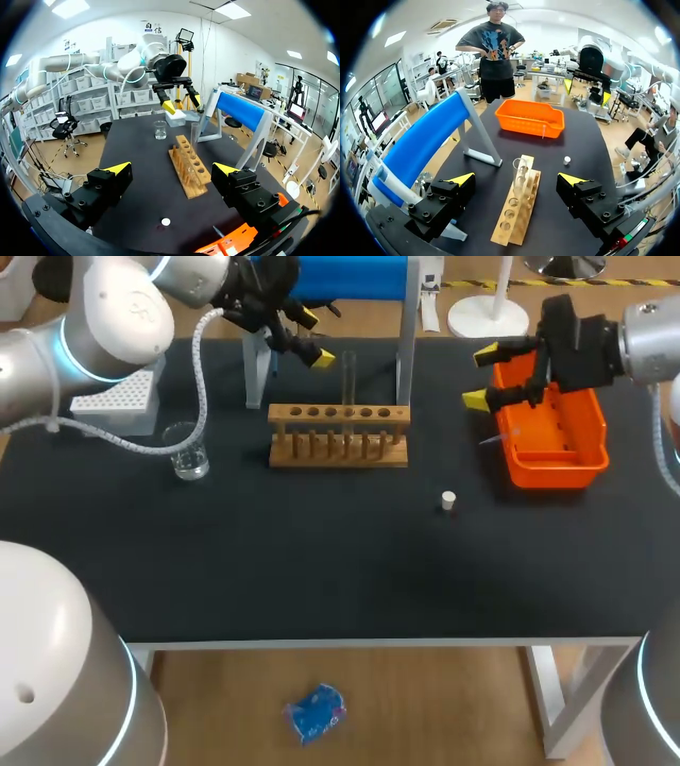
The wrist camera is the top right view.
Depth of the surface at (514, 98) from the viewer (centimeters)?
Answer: About 249.6 centimeters
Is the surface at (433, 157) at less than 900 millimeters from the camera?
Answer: No
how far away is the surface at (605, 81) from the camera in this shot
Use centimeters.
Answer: About 21.0 centimeters
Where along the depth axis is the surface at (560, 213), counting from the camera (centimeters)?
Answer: About 25.0 centimeters
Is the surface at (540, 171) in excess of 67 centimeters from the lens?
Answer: No
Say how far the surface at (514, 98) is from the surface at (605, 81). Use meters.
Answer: About 2.393 meters
